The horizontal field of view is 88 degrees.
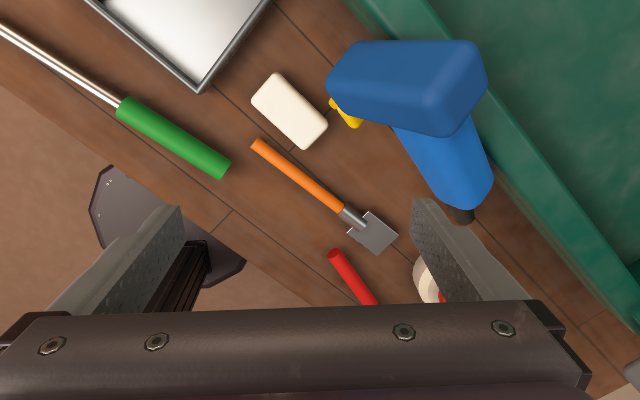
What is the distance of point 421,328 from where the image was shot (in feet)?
0.227

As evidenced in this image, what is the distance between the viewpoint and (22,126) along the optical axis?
1145 millimetres

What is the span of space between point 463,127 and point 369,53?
10.0 cm

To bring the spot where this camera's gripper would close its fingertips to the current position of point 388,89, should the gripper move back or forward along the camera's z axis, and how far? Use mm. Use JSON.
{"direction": "forward", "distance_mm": 80}

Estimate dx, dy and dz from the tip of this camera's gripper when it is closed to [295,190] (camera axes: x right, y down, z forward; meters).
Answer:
(-0.022, -0.022, 0.275)

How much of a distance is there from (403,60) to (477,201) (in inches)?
6.80

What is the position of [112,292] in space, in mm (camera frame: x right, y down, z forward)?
(-64, 29, 103)

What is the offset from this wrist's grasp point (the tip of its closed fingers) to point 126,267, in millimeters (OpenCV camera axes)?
(-55, 13, -51)

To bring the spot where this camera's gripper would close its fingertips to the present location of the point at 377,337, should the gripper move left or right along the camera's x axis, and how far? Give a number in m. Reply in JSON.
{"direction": "right", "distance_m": 0.022}

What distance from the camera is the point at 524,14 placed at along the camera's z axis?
0.323 meters

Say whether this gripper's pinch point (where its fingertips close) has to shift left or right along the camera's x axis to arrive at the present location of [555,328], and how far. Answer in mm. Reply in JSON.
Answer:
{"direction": "right", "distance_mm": 70}

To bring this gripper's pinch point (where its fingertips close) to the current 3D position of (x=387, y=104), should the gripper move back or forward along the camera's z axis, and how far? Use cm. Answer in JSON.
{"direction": "forward", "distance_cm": 8.8}

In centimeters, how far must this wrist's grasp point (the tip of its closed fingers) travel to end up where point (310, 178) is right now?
26.0

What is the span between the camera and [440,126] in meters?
0.234

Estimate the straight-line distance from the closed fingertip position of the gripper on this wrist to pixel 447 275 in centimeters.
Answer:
7.4

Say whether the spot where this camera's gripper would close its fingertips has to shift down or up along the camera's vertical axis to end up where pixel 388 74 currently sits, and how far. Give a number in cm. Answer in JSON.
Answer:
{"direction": "up", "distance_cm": 10.4}

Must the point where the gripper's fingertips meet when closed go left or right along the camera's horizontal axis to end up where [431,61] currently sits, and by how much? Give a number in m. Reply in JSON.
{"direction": "right", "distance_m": 0.088}

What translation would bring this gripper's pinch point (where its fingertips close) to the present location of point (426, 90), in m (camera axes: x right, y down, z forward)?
(0.081, -0.082, 0.056)

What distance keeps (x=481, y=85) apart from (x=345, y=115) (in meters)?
0.140

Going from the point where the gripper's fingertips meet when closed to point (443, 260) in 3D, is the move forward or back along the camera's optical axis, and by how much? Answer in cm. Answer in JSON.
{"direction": "back", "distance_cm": 4.0}
